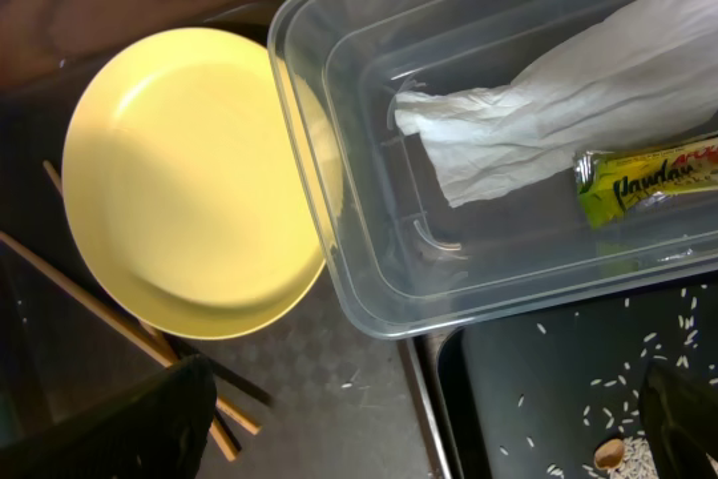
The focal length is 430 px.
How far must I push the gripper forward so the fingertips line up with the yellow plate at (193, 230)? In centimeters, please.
18.7 cm
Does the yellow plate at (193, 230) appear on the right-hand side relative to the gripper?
nope
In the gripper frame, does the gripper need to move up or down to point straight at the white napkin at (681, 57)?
up
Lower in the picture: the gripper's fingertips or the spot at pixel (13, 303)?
the gripper's fingertips
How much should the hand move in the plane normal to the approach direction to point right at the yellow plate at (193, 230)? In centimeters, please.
left by 15.2 cm, down by 4.2 cm
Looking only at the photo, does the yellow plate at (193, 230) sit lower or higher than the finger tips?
higher
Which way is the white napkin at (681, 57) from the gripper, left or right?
right
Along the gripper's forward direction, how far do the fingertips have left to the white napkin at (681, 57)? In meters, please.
0.158 m
